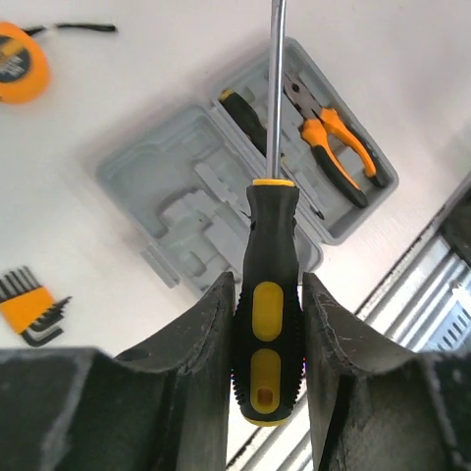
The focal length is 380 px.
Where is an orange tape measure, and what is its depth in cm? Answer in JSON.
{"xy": [0, 58], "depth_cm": 30.7}
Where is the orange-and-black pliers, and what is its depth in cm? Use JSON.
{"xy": [323, 122], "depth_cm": 40.2}
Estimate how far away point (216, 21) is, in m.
0.40
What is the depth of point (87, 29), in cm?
35.1
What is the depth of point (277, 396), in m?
0.12
